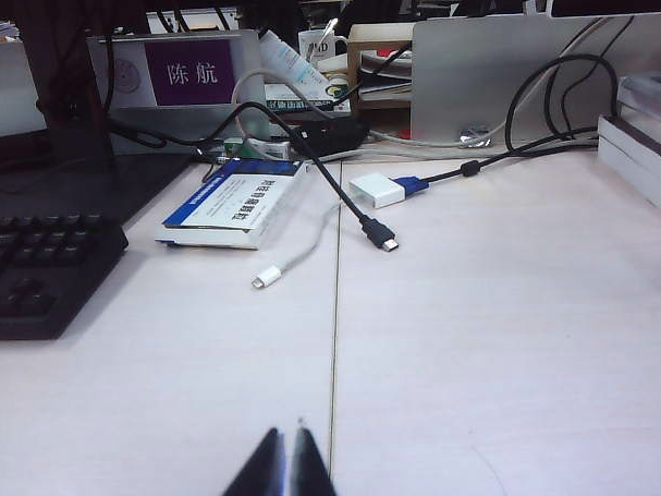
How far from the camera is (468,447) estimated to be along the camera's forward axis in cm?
26.9

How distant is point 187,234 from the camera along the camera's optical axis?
47.1cm

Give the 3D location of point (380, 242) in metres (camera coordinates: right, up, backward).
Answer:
(0.046, 0.005, -0.454)

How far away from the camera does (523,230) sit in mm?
471

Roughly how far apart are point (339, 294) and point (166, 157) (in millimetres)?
399

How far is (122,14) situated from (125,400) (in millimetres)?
541

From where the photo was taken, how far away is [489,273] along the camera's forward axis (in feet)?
1.35

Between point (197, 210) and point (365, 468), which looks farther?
point (197, 210)

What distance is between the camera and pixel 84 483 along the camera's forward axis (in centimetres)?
26.5

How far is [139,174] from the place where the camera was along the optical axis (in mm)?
627

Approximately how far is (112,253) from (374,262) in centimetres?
23.7

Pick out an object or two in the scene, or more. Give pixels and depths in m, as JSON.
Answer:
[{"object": "blue-and-white box", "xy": [233, 203], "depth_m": 0.508}, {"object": "white adapter", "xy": [378, 190], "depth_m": 0.538}]

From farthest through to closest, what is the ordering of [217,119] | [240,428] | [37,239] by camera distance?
[217,119] → [37,239] → [240,428]

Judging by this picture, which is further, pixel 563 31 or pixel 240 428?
pixel 563 31

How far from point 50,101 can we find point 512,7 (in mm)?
652

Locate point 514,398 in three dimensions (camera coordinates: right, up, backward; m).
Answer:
(0.110, -0.090, -0.296)

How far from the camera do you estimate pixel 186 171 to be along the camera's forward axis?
66.4 cm

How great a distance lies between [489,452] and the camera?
264mm
